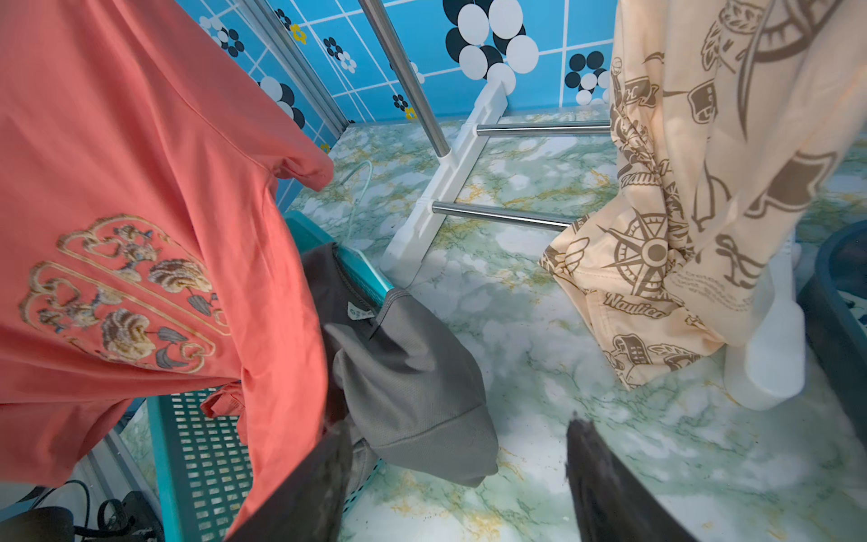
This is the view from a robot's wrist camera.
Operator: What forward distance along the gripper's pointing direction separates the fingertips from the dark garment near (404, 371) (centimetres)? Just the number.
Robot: 9.6
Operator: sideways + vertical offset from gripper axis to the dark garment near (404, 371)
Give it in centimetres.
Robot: 3.3 left and 7.0 down
